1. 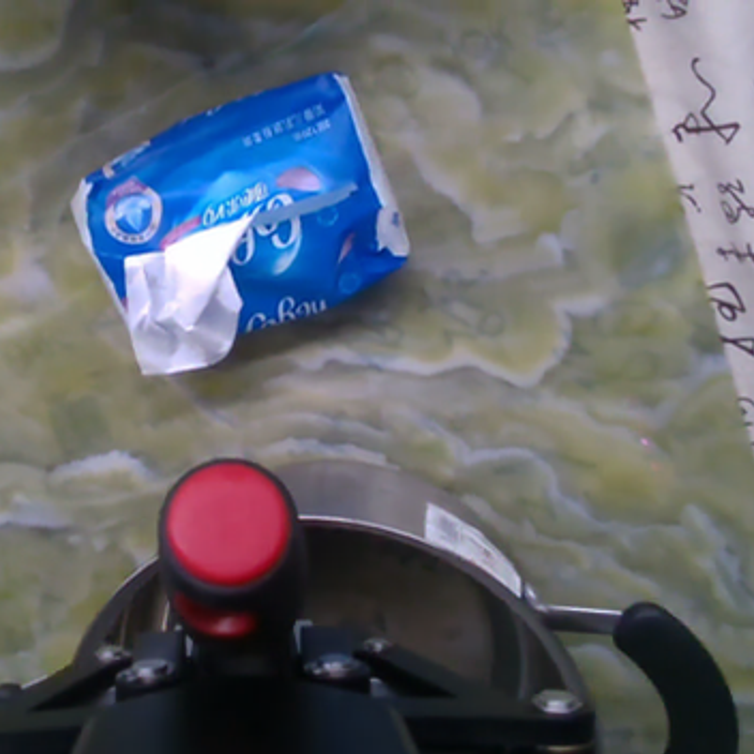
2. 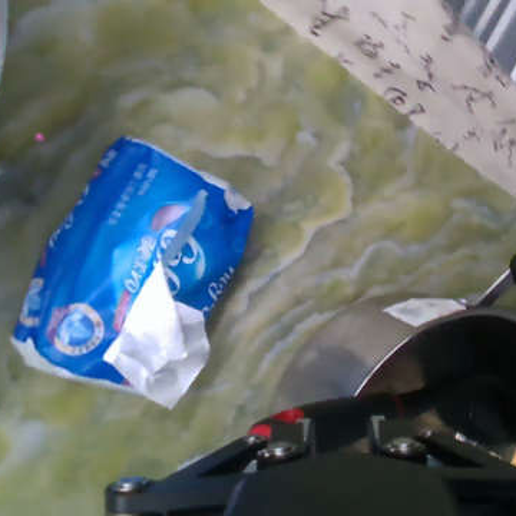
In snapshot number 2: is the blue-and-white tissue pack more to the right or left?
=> Left
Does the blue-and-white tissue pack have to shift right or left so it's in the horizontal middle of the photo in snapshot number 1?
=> Right
